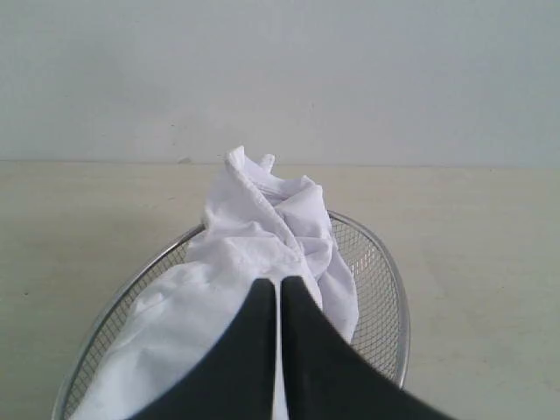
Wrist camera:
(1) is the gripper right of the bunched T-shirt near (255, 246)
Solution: yes
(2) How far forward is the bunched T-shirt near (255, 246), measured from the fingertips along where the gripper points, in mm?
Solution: 225mm
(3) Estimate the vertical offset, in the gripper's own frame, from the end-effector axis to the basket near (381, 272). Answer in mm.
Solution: down by 162mm
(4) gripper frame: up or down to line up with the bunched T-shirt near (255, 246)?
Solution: down
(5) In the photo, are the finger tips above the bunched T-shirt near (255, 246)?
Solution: no
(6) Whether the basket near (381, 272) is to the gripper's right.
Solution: yes
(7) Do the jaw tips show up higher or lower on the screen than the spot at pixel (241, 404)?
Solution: higher
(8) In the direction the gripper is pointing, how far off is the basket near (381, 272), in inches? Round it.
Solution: 11in
